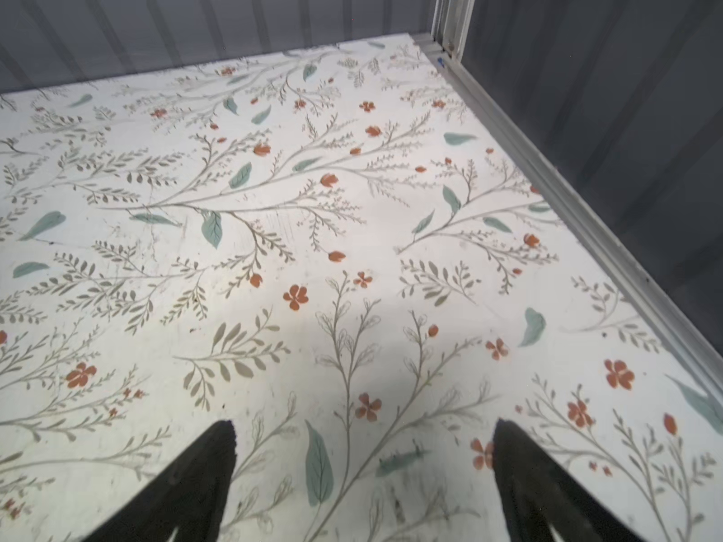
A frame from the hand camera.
Measure how far pixel [584, 318] and pixel [659, 157] are from each other. [inches]
Answer: ~6.0 in
Is it pixel [44, 223] or pixel [21, 386] that's farther from the camera?
Answer: pixel [44, 223]
I want to know how far pixel [105, 93] is from the camera. [inches]
Answer: ~13.0 in
Of the two, pixel [608, 33] and pixel [584, 318], which one is farther back?
Answer: pixel [608, 33]
Tell me the distance from the camera to pixel [279, 134]. [inches]
Answer: ~11.4 in
Estimate the distance from the camera to pixel [659, 157]. [inches]
Answer: ~9.2 in
How far is pixel [44, 223] to pixel [105, 93]? [inches]
Answer: ~6.9 in
